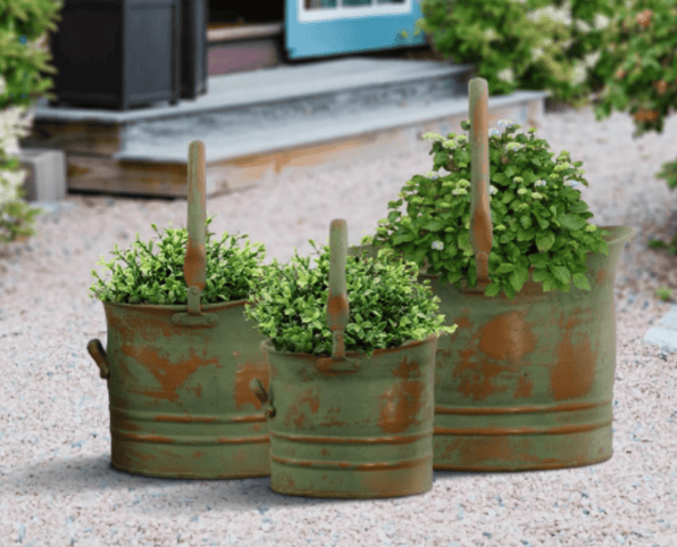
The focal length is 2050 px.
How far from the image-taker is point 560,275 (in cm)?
507

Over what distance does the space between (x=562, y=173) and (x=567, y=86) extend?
39.2 ft

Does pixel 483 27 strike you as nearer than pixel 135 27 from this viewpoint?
No

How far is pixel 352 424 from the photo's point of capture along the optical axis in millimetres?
4739

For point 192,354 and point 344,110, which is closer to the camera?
point 192,354

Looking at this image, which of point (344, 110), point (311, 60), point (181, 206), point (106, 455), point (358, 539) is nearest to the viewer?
point (358, 539)

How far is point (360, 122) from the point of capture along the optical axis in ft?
46.7

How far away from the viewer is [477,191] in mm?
4968

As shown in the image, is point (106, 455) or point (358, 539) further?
point (106, 455)

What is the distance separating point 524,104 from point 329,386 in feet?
39.3

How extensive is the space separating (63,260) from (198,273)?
198 inches

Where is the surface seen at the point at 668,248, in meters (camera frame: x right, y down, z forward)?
(1.66, -0.13, 10.30)

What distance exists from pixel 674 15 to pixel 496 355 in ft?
16.5

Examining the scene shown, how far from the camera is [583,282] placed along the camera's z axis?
5139 millimetres

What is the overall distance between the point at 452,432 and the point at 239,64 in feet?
37.4

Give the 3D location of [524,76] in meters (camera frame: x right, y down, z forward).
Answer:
(1.56, -1.65, 17.21)

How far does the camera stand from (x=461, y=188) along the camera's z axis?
17.2 ft

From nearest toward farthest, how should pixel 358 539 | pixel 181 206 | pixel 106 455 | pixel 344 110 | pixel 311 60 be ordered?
pixel 358 539
pixel 106 455
pixel 181 206
pixel 344 110
pixel 311 60

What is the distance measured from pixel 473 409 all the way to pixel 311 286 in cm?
63

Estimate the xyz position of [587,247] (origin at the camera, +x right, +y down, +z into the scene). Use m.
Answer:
(0.63, -0.07, 5.22)

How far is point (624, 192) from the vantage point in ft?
40.4

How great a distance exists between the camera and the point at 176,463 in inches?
205

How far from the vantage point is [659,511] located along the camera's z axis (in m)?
5.00
